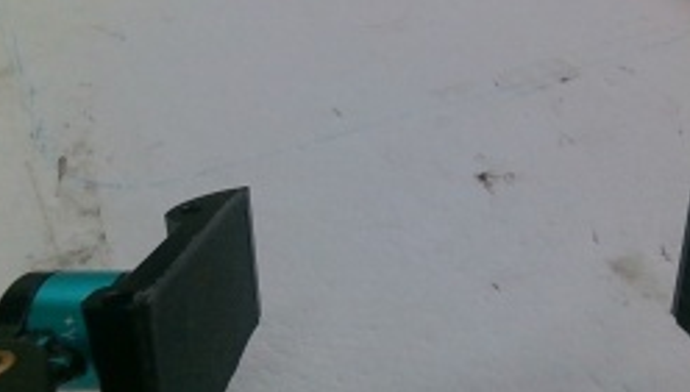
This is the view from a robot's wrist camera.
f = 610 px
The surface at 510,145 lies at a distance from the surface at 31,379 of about 17.0 centimetres.
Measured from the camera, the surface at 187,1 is 27.0 centimetres away.
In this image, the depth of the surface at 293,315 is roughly 15.1 centimetres.
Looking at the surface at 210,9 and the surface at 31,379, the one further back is the surface at 210,9.
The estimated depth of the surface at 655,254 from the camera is 16.9 centimetres.
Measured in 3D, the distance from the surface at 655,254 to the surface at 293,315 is 10.6 centimetres.
